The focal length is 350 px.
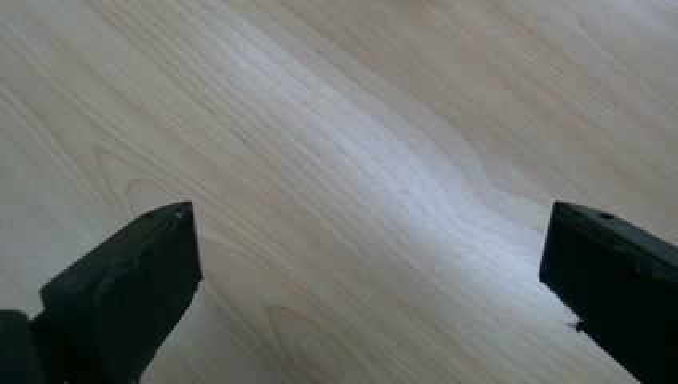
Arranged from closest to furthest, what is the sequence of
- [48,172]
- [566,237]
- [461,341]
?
1. [566,237]
2. [461,341]
3. [48,172]

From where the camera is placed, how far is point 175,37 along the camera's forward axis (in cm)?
20.2

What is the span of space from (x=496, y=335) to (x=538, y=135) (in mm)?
104

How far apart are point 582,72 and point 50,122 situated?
0.977ft

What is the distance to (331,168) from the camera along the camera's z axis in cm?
18.3

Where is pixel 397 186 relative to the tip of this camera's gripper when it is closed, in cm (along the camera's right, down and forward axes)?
(2.2, -0.9, 6.7)

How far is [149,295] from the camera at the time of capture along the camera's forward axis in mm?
67

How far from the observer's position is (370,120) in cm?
18.8

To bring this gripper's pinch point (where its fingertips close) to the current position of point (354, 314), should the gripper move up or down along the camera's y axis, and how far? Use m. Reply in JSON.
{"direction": "down", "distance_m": 0.053}

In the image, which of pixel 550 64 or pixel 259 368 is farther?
pixel 550 64

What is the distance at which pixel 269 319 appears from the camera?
169 mm

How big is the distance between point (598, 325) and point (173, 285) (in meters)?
0.090

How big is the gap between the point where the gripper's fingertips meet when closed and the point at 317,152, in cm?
8.0

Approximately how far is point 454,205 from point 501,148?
40 mm

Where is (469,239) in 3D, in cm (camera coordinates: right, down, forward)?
(6.5, 2.4, 17.3)

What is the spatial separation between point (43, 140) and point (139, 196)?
0.220 feet

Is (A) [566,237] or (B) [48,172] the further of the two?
(B) [48,172]

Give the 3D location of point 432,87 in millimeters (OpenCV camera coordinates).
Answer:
(52, -57, 190)

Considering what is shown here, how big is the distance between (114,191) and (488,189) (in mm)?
196

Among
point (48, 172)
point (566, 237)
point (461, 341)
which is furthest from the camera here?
point (48, 172)

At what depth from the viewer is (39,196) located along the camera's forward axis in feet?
0.607

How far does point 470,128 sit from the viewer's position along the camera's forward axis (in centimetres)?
18.5

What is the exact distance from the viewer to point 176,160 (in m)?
0.187

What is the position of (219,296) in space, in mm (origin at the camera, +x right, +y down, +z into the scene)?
(-59, 52, 172)

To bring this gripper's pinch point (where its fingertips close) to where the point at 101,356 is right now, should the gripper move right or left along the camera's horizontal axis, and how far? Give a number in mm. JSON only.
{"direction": "left", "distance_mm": 47}

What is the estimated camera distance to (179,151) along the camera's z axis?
0.188 m
